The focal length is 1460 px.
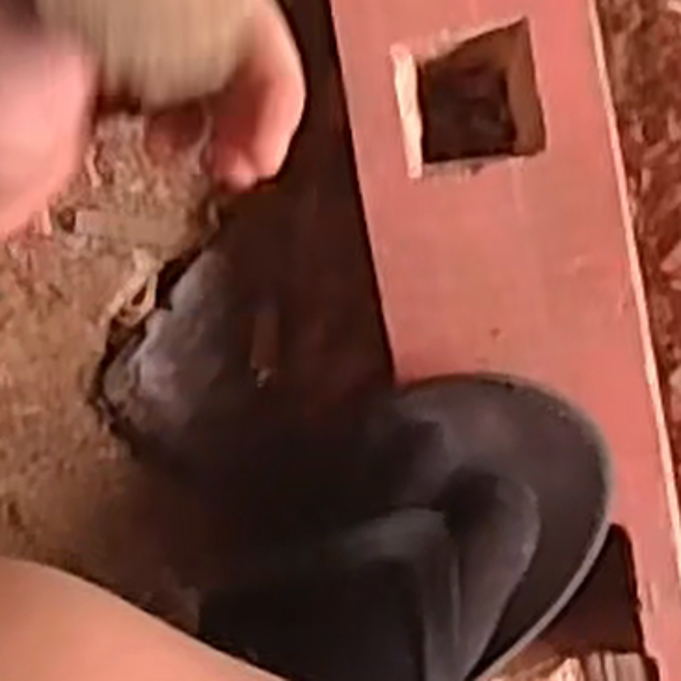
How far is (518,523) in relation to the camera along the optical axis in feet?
1.768

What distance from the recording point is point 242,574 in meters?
0.607

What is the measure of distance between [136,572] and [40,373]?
94 mm

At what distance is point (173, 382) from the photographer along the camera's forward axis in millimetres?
610

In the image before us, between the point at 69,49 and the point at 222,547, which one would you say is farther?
the point at 222,547

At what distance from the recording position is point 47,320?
61.3 cm

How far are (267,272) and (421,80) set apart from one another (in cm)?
10.1

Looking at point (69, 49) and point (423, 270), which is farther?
point (423, 270)

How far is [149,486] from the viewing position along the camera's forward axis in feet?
1.996

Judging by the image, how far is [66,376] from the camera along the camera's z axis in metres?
0.615

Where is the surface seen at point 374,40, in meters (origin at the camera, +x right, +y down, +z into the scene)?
(0.013, -0.113, 0.554)

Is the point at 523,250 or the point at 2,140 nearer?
the point at 2,140

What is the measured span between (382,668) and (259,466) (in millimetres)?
103

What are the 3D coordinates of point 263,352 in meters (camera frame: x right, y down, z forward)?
(-0.032, 0.005, 0.605)

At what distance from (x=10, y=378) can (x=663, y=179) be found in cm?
28.2

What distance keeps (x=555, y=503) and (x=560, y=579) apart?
31 millimetres

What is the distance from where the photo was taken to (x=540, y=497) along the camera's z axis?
0.537 metres

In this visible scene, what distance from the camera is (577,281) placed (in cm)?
55.9

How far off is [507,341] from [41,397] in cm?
20.0

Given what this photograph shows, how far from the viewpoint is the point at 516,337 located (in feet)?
1.850

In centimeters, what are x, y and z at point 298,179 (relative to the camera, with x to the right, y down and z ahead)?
(-1.8, -6.7, 60.8)
